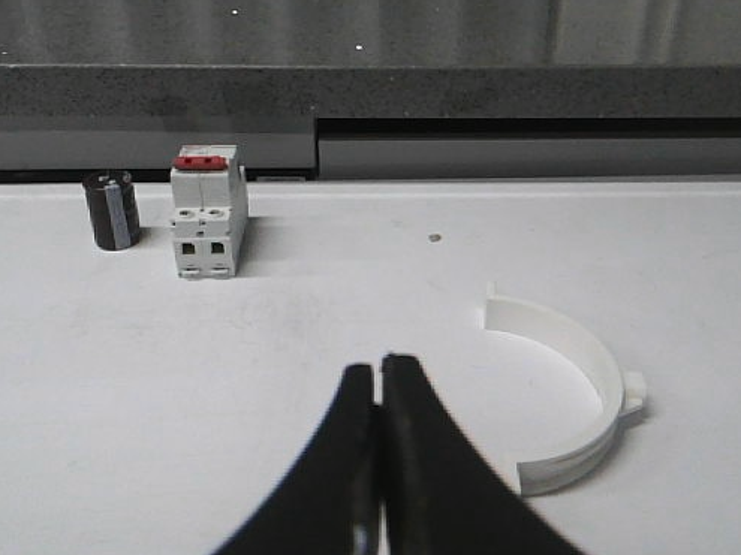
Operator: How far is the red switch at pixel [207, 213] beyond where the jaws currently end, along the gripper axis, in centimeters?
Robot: About 31.8 cm, forward only.
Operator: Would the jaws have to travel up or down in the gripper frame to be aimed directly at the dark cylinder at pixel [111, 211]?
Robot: It's down in the gripper's frame.
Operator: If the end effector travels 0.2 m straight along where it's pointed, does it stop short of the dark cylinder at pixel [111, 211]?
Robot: yes
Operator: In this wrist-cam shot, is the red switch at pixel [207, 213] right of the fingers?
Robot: no
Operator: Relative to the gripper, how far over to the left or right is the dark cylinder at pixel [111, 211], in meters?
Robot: 0.176 m left, roughly.
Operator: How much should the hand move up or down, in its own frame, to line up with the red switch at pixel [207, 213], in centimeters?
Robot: Move 8.4 cm down.
